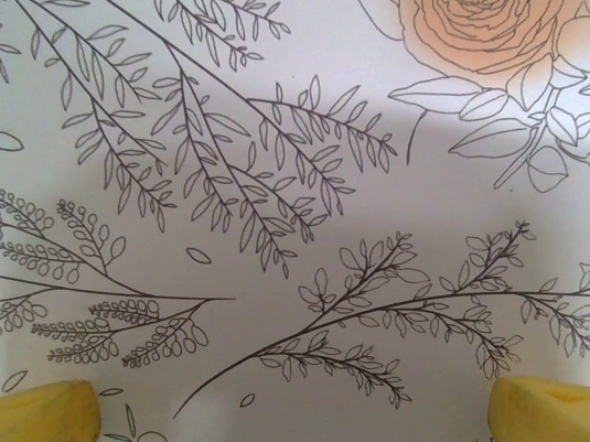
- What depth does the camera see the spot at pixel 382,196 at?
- It's about 0.092 m away.
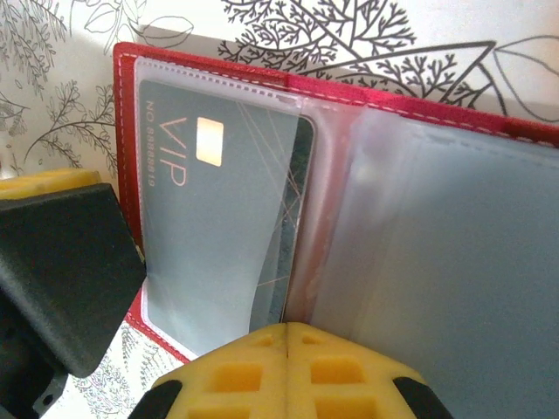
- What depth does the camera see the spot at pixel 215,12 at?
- It's about 0.086 m away.
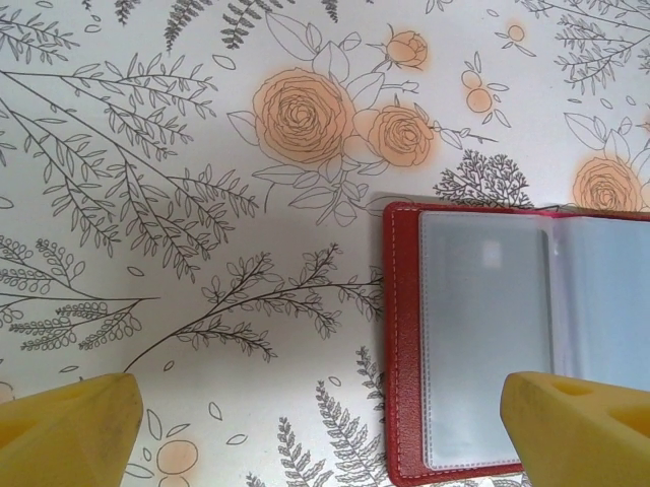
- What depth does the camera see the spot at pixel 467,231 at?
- It's about 0.163 m away.
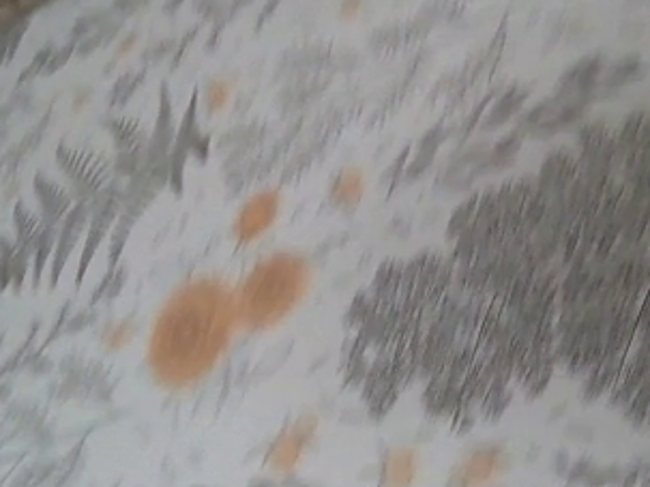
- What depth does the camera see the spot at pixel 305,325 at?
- It's about 0.321 m away.
